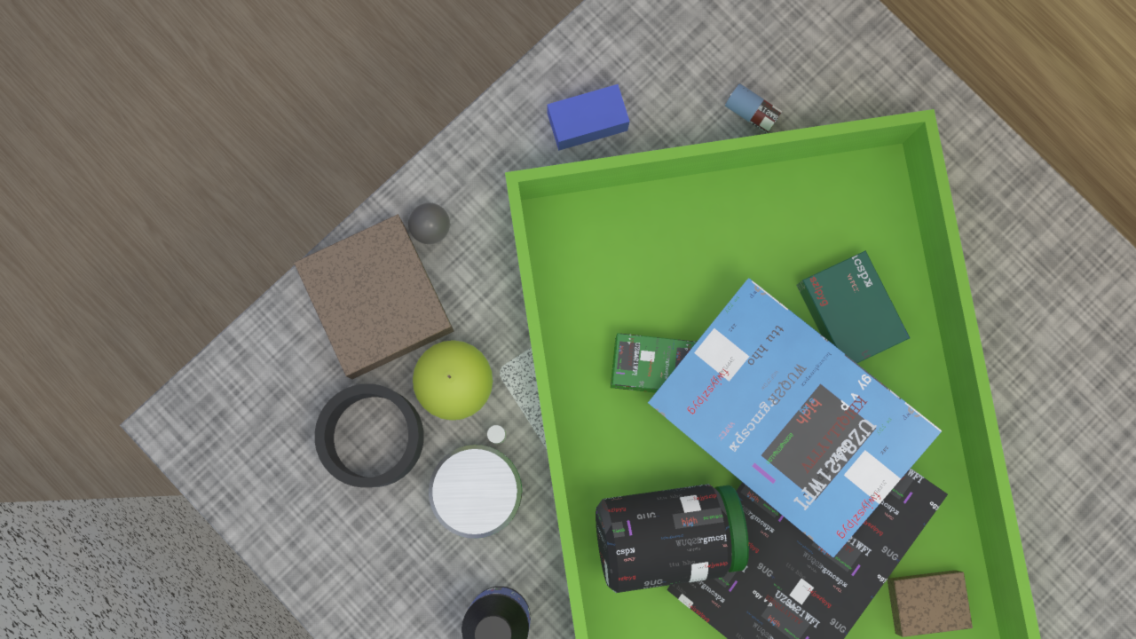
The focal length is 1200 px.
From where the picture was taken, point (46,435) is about 183.7 cm away.
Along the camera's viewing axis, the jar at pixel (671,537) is 100.6 cm out.
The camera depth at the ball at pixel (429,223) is 112.0 cm.
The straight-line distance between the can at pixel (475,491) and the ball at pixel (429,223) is 25.3 cm.
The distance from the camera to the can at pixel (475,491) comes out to 109.2 cm.
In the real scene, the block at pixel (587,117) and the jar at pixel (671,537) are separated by 40.7 cm, point to point.
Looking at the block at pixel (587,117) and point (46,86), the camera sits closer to the block at pixel (587,117).
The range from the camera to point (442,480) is 109.3 cm.
